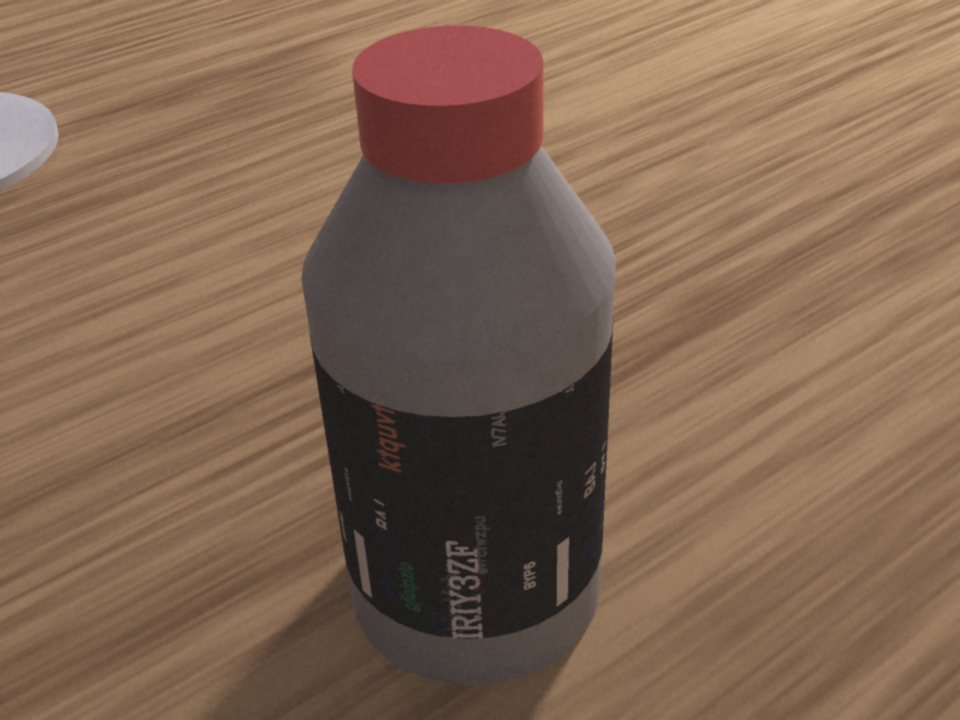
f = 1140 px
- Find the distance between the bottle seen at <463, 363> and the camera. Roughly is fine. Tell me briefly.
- Estimated at 7 in.
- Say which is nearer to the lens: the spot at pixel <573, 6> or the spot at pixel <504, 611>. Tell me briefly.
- Closer: the spot at pixel <504, 611>
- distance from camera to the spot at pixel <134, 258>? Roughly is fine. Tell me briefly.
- The depth is 14 in.
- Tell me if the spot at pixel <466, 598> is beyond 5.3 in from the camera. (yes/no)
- yes
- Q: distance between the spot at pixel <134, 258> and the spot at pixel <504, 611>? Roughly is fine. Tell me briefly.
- Close to 8 in.
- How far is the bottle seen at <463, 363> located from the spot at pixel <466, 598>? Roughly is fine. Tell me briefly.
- I'd say 2 in.
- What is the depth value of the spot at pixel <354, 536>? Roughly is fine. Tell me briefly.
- It's 9 in away.
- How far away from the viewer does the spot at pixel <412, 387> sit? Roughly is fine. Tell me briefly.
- The depth is 7 in.
